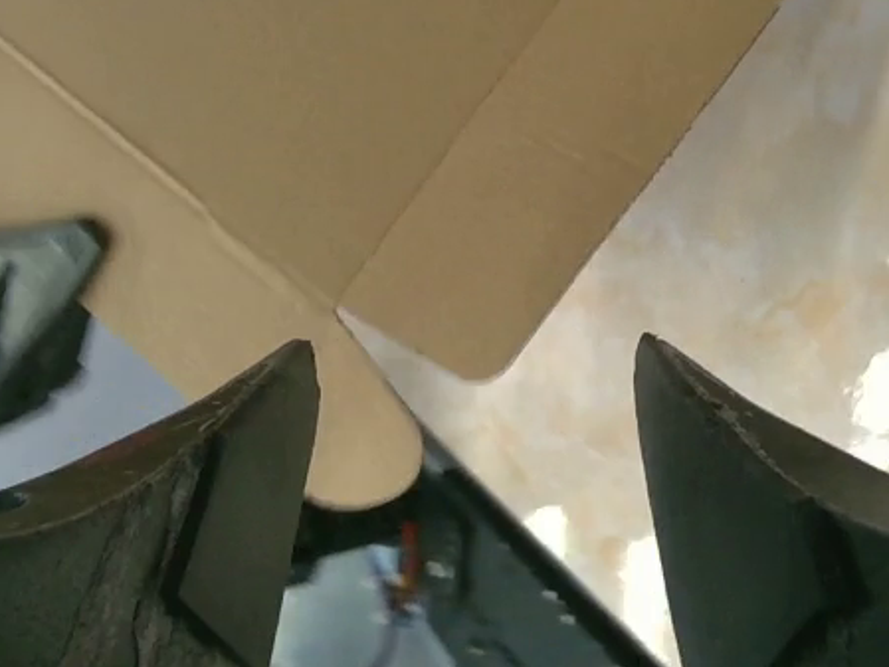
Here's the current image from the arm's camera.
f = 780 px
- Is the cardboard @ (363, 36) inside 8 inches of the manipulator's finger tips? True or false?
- true
